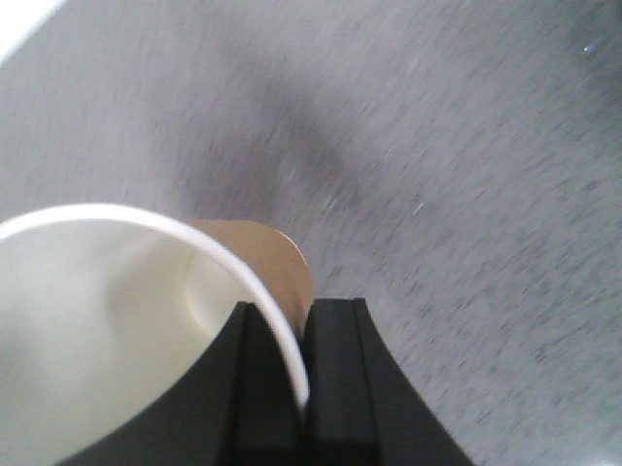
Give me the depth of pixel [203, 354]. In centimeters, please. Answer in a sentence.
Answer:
The camera is separated from pixel [203, 354] by 8.8 cm.
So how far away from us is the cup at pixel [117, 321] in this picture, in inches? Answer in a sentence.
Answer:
The distance between the lens and the cup at pixel [117, 321] is 6.4 in.
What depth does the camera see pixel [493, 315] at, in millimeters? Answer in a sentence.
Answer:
Pixel [493, 315] has a depth from the camera of 292 mm.
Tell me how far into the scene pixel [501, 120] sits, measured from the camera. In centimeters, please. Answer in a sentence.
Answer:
The camera sees pixel [501, 120] at a depth of 31.1 cm.
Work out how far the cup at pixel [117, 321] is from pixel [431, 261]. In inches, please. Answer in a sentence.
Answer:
The distance from the cup at pixel [117, 321] to pixel [431, 261] is 8.1 in.
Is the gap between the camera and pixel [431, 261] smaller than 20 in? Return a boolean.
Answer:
true
